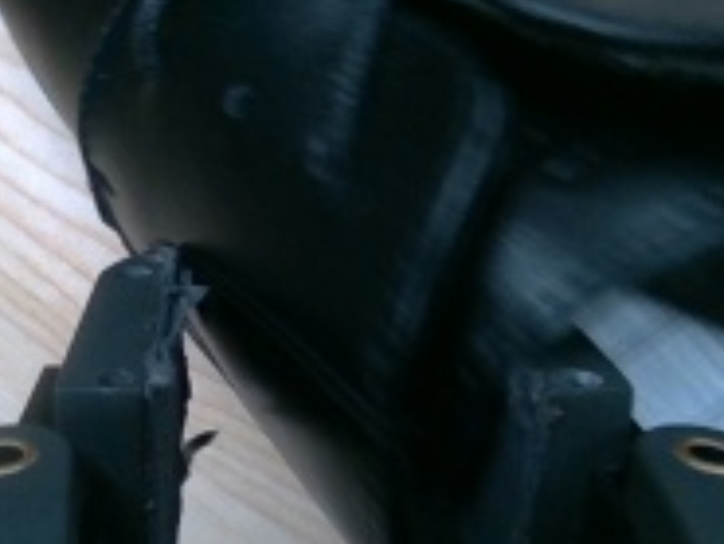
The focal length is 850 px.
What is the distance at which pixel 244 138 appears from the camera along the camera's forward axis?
0.094 meters

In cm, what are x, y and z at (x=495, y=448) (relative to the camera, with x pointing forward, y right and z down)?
(8.1, 1.2, 1.6)

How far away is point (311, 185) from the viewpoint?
8.9 centimetres

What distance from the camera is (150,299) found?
0.087 metres

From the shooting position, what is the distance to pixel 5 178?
0.658 ft

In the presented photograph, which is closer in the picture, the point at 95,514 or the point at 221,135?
the point at 95,514

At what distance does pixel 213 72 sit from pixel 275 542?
10.8cm

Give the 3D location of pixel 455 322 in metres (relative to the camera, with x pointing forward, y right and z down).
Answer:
(0.083, 0.009, 0.005)

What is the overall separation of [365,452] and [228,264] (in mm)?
26

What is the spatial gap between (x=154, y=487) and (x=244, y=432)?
105mm

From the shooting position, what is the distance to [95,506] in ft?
0.240

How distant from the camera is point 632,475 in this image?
0.075 metres

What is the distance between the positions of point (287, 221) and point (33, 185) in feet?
0.432

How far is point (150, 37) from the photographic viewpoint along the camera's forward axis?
0.358 ft

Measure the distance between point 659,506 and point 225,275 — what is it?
0.163 ft

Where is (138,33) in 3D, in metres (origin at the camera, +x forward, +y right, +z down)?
(0.111, -0.030, -0.032)

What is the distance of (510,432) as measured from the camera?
7.9cm

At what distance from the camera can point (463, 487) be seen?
0.276ft
